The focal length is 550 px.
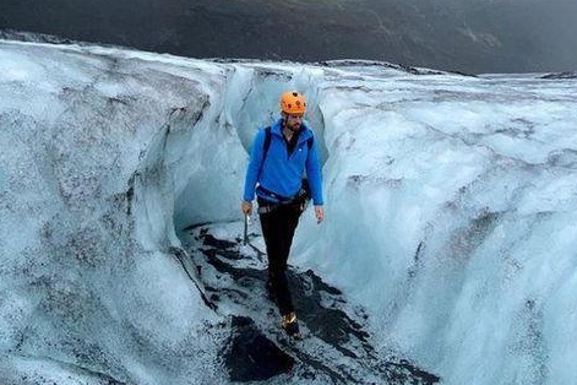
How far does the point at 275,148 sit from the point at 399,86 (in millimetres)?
5651

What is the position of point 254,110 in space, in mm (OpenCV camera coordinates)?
(-573, -1365, 9368)

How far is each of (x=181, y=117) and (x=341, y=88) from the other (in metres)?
3.56

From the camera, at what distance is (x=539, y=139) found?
22.6 feet

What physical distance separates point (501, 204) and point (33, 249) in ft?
13.8

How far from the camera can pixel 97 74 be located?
19.5 ft

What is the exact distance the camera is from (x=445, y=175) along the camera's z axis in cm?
602

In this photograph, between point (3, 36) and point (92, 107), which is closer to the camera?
point (92, 107)

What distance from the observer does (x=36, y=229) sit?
430cm

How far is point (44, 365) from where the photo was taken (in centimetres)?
342

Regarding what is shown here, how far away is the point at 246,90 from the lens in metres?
9.03

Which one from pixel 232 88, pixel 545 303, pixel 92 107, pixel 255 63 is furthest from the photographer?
pixel 255 63

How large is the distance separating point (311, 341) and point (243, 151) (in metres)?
3.73

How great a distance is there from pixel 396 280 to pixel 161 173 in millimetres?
2694

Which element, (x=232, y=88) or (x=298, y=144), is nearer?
(x=298, y=144)

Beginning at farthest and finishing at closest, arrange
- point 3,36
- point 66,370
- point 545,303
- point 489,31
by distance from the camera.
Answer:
1. point 489,31
2. point 3,36
3. point 545,303
4. point 66,370

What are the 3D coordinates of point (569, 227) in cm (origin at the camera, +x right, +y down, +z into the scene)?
(247, 31, 479)

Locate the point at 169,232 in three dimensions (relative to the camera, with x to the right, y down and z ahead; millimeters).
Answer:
(-1232, 416, 5757)

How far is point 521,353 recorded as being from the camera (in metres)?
4.31

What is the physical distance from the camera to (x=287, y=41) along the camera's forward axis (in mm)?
35908

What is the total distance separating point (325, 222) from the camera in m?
6.65

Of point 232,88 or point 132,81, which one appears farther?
point 232,88

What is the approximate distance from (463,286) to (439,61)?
4311 cm
